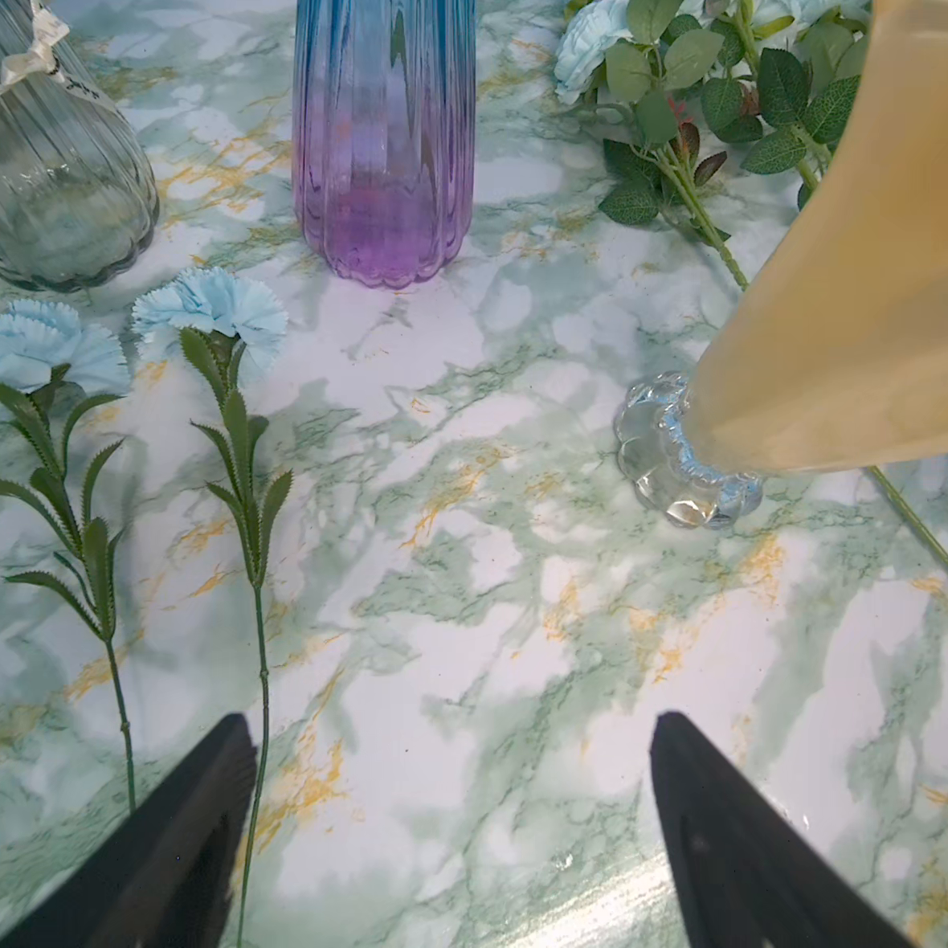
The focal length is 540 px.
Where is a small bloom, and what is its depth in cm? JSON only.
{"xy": [38, 337], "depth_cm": 24.3}
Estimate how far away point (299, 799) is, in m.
0.239
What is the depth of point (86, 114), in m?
0.254
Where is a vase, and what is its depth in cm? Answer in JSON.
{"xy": [382, 42], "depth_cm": 23.4}
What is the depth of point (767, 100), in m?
0.392
